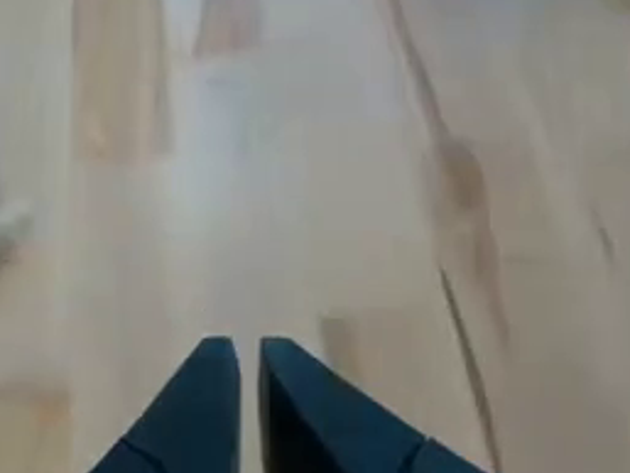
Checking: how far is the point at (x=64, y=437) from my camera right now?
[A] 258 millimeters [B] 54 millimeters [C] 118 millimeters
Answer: A
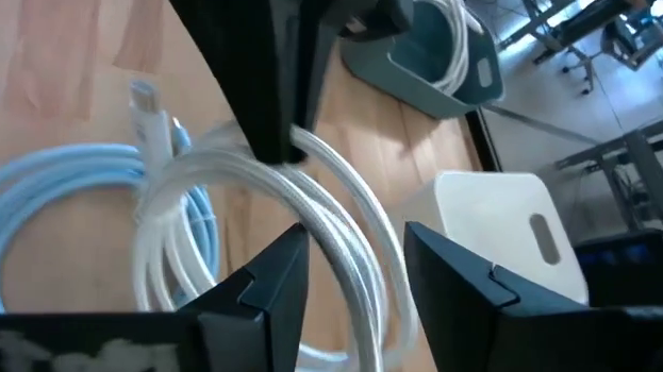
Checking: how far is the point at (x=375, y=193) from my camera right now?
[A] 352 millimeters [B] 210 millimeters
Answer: A
